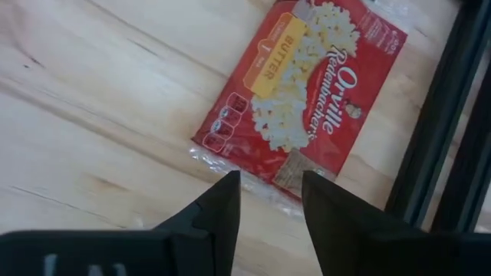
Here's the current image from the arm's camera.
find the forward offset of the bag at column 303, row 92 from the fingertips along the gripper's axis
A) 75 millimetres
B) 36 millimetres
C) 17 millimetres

A

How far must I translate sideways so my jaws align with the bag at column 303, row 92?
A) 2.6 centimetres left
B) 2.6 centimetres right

B

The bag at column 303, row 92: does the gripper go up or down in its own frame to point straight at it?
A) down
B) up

B

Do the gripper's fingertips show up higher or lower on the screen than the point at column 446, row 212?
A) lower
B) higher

B

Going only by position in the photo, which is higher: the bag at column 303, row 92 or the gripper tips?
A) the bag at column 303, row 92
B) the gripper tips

A

